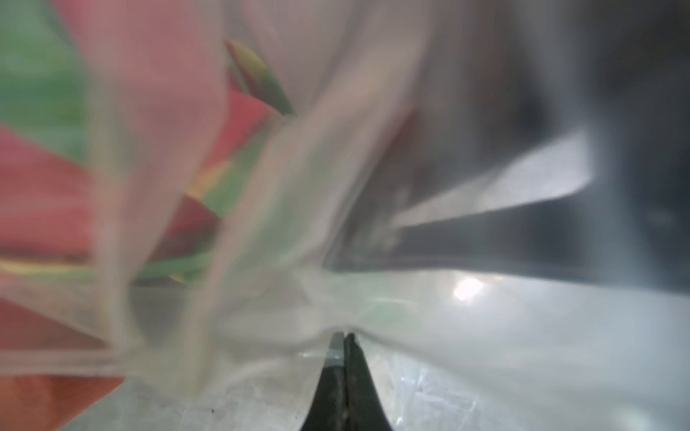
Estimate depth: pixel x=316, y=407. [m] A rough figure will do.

0.06 metres

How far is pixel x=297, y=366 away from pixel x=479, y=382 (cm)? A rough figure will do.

9 centimetres

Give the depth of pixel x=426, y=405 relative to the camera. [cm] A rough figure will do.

12 centimetres

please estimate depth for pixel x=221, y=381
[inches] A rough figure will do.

5 inches

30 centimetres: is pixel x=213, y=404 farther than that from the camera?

no

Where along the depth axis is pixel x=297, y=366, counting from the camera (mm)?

125 millimetres

